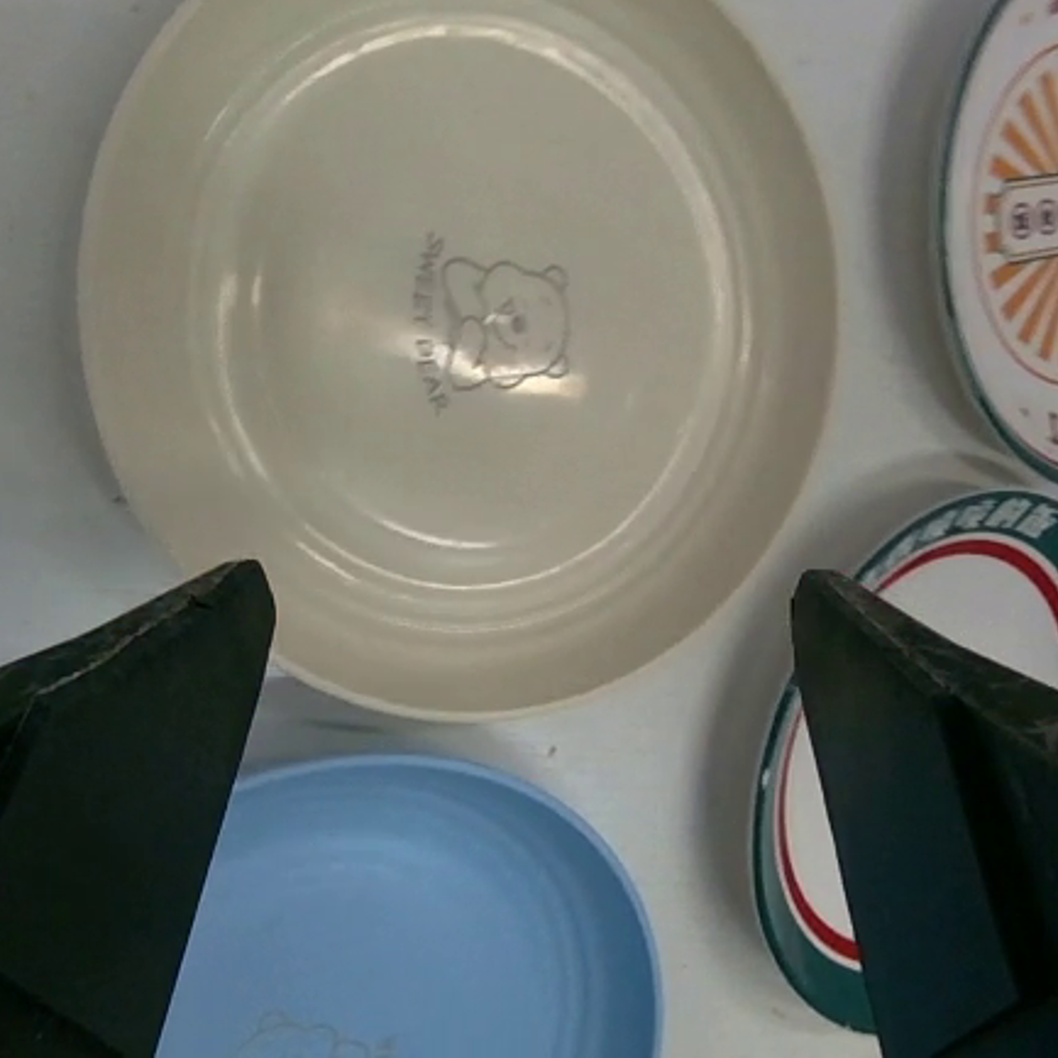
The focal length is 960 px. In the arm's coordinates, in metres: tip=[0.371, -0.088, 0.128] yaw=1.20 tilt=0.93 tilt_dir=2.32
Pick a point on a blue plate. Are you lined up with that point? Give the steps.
Blue plate: pixel (401, 905)
Spot straight below the gripper: (337, 520)
Gap right in the picture ~ 0.017 m
Gap up in the picture ~ -0.107 m
Picture right, in the arm's axes = (cos(yaw), sin(yaw)) = (cos(1.20), sin(1.20)) = (0.362, 0.932)
Picture up, in the arm's axes = (-sin(yaw), cos(yaw)) = (-0.932, 0.362)
Move = gap right * picture right + gap up * picture up = 0.017 * (0.362, 0.932) + (-0.107) * (-0.932, 0.362) = (0.106, -0.023) m
Goal = tip + move = (0.371, -0.088) + (0.106, -0.023) = (0.477, -0.111) m
Distance to move = sqrt(0.106**2 + (-0.023)**2) = 0.108 m
Lined up (within 0.02 m)? 0.108 >= 0.02, so no
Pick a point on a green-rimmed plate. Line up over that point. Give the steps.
Green-rimmed plate: pixel (1010, 575)
Spot straight below the gripper: (337, 520)
Gap right in the picture ~ 0.248 m
Gap up in the picture ~ -0.034 m
Picture right, in the arm's axes = (cos(yaw), sin(yaw)) = (cos(1.20), sin(1.20)) = (0.362, 0.932)
Picture up, in the arm's axes = (-sin(yaw), cos(yaw)) = (-0.932, 0.362)
Move = gap right * picture right + gap up * picture up = 0.248 * (0.362, 0.932) + (-0.034) * (-0.932, 0.362) = (0.121, 0.219) m
Goal = tip + move = (0.371, -0.088) + (0.121, 0.219) = (0.492, 0.131) m
Distance to move = sqrt(0.121**2 + 0.219**2) = 0.250 m
Lined up to begin with (within 0.02 m)? 0.250 >= 0.02, so no
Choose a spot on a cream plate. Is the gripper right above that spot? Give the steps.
Cream plate: pixel (458, 257)
Spot straight below the gripper: (337, 520)
Gap right in the picture ~ 0.032 m
Gap up in the picture ~ 0.065 m
Picture right, in the arm's axes = (cos(yaw), sin(yaw)) = (cos(1.20), sin(1.20)) = (0.362, 0.932)
Picture up, in the arm's axes = (-sin(yaw), cos(yaw)) = (-0.932, 0.362)
Move = gap right * picture right + gap up * picture up = 0.032 * (0.362, 0.932) + 0.065 * (-0.932, 0.362) = (-0.049, 0.053) m
Goal = tip + move = (0.371, -0.088) + (-0.049, 0.053) = (0.322, -0.035) m
Distance to move = sqrt((-0.049)**2 + 0.053**2) = 0.072 m
Lined up (within 0.02 m)? 0.072 >= 0.02, so no
